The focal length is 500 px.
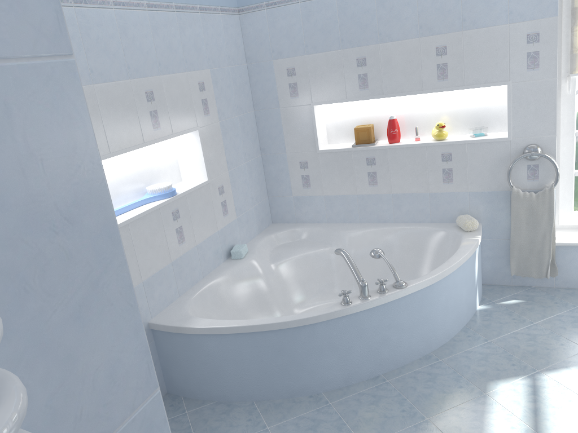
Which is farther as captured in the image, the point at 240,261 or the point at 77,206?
the point at 240,261

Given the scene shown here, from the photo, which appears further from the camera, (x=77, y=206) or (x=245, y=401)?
(x=245, y=401)

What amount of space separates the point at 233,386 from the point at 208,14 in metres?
2.24

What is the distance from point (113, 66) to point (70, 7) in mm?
317

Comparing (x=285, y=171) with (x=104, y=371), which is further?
(x=285, y=171)

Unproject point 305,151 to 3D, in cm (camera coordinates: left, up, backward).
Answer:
(-12, 47, -365)

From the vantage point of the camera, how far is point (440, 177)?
332 centimetres

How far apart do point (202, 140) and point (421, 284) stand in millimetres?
1555

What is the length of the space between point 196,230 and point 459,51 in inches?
75.9

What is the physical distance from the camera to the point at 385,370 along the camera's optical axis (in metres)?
2.65

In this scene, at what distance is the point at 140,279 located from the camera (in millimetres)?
2581

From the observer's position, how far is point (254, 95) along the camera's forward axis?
366 cm

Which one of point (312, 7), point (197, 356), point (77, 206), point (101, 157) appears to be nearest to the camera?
point (77, 206)

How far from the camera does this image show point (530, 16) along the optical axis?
2.83m

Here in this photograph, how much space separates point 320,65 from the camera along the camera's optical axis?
340 centimetres

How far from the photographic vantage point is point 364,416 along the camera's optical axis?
2363 millimetres

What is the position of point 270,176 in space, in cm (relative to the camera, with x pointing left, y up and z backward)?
(14, 30, -383)

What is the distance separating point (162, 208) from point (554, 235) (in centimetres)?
239

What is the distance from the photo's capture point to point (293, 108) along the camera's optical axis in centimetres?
357

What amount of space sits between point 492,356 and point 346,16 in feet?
7.32

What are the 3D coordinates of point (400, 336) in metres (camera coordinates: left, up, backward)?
(-0.59, -0.63, -2.64)

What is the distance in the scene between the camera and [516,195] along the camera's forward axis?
3105mm

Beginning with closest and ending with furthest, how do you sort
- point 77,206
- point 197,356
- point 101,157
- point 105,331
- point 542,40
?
1. point 77,206
2. point 105,331
3. point 101,157
4. point 197,356
5. point 542,40
